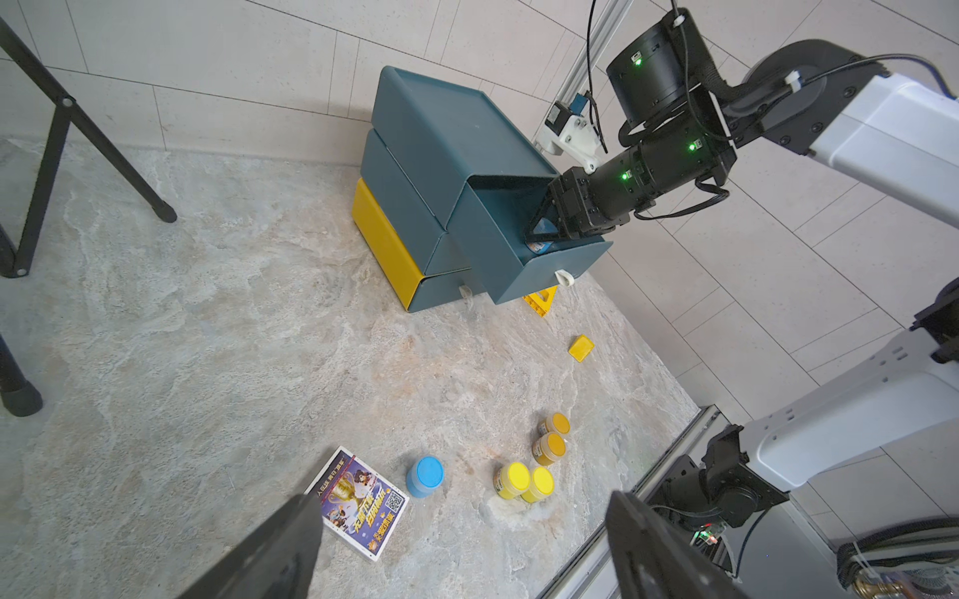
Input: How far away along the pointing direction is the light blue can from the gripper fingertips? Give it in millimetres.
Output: 160
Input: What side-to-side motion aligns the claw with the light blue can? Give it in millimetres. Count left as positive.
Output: +44
